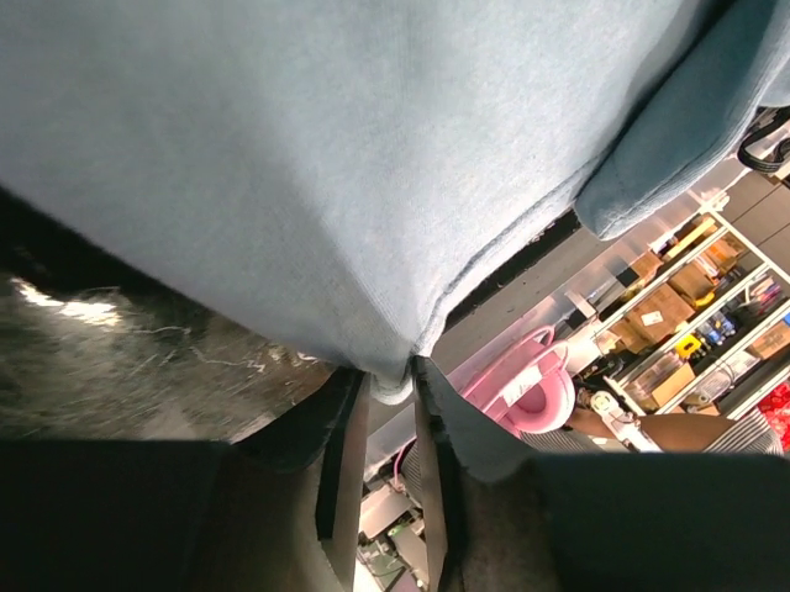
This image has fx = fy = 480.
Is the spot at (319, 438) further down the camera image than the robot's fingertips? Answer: yes
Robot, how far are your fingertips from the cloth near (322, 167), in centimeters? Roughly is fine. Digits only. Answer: 9
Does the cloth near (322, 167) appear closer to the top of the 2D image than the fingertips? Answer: yes
